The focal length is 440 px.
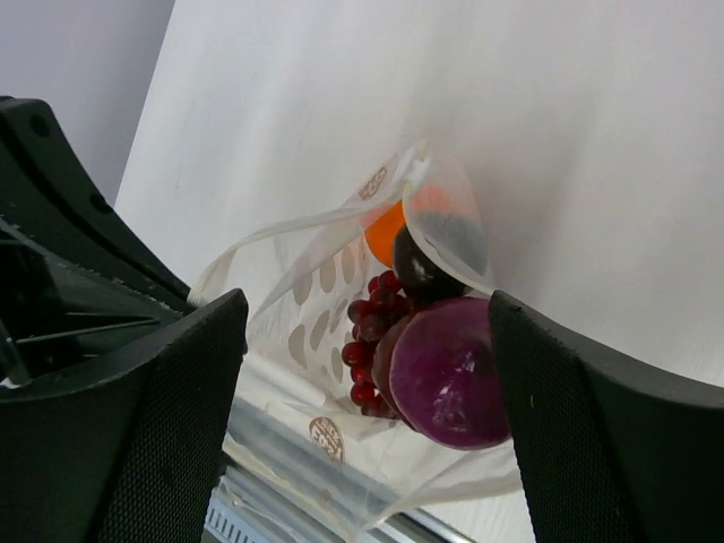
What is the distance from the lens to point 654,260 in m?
0.332

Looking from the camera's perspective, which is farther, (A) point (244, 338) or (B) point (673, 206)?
(B) point (673, 206)

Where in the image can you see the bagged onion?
[447,368]

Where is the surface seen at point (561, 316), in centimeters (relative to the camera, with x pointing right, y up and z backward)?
(15.8, -3.4, -35.8)

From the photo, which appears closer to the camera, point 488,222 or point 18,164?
point 18,164

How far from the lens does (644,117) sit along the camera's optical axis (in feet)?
1.142

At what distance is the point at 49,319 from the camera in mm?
180

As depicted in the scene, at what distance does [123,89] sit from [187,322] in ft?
2.230

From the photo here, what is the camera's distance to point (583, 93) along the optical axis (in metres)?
0.372

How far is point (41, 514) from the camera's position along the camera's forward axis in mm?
62

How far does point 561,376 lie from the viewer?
3.73 inches

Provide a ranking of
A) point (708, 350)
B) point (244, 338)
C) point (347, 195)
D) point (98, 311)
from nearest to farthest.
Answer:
point (244, 338) < point (98, 311) < point (708, 350) < point (347, 195)

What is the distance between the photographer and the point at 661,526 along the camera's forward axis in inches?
2.58

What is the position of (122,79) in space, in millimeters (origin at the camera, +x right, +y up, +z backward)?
(-360, 287, -644)

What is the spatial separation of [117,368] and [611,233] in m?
0.362

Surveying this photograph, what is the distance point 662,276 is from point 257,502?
44.9 cm

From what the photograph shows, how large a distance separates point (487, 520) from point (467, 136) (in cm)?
34.0

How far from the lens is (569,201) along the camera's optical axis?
366mm
